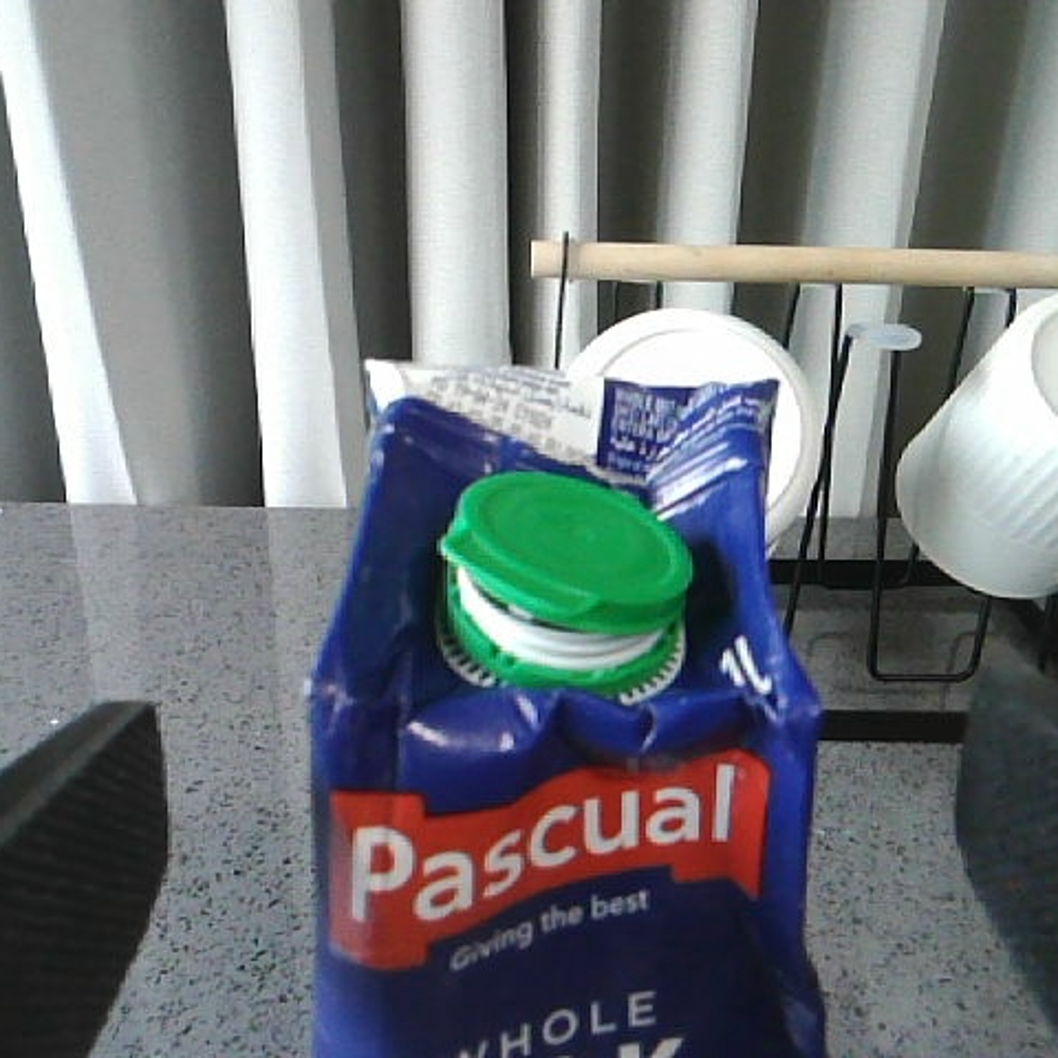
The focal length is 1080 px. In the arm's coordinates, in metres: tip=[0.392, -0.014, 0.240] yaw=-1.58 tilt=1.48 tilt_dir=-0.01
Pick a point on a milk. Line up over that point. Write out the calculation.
Milk: at (576, 862)
Going straight down, the gripper lands at: (571, 957)
Offset right in the image ≈ 0.001 m
Offset up in the image ≈ 0.006 m
Image right, in the arm's axes = (cos(yaw), sin(yaw)) = (cos(-1.58), sin(-1.58)) = (-0.009, -1.000)
Image up, in the arm's axes = (-sin(yaw), cos(yaw)) = (1.000, -0.009)
Move = offset right × image right + offset up × image up = 0.001 × (-0.009, -1.000) + 0.006 × (1.000, -0.009) = (0.006, -0.001) m
Goal = tip + move = (0.392, -0.014) + (0.006, -0.001) = (0.398, -0.015) m
Length of the move = √(0.006² + (-0.001)²) = 0.006 m
Lined up before moving (within 0.02 m)? 0.006 < 0.02, so yes
